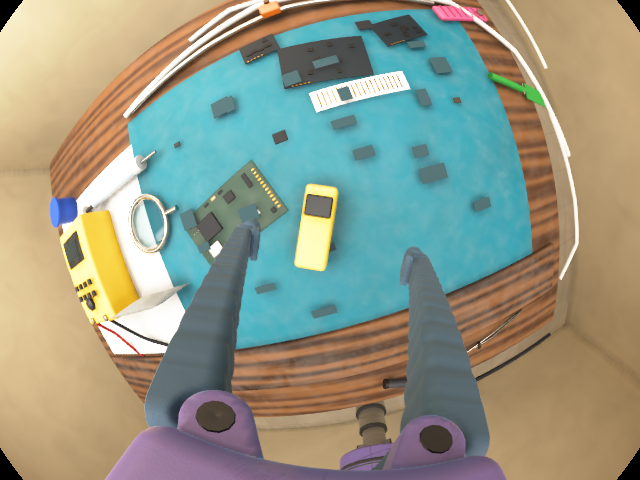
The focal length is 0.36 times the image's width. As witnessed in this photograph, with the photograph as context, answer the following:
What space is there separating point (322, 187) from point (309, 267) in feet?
0.495

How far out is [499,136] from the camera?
0.410 m

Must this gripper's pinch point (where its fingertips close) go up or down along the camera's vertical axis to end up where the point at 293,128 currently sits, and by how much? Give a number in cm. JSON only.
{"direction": "up", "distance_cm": 25.0}

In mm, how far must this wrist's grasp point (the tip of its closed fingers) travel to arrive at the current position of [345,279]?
219

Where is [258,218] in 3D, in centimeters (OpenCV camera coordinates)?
(-13.3, -4.7, 48.5)

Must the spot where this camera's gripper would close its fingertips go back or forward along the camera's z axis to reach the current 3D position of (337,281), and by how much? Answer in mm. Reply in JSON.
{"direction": "forward", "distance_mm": 204}

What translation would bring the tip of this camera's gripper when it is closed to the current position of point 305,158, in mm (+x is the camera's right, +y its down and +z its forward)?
(-46, -183, 155)

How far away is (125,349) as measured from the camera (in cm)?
62.8

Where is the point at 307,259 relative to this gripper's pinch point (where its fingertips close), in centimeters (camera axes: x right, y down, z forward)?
(-3.9, 2.3, 12.6)

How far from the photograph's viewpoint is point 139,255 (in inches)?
20.86

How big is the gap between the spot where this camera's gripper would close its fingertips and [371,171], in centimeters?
23.6

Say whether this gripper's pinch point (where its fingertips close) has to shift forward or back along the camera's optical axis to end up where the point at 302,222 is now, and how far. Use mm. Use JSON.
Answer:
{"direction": "forward", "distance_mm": 121}

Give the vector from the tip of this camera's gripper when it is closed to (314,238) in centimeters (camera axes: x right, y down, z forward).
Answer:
(-2.6, -1.7, 12.1)

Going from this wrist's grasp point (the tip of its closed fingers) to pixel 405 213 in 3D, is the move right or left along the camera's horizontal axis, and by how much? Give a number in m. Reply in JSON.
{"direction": "right", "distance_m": 0.168}

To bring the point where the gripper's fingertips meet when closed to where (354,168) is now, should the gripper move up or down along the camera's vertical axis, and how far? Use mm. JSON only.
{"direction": "up", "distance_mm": 161}

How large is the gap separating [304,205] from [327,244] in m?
0.084

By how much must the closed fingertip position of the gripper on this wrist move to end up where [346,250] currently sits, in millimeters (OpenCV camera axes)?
(41, 9, 189)

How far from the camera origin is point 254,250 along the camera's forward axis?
0.265 m

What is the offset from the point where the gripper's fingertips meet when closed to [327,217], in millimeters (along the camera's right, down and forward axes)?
(-2, -54, 108)

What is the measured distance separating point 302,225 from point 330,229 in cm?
5.2
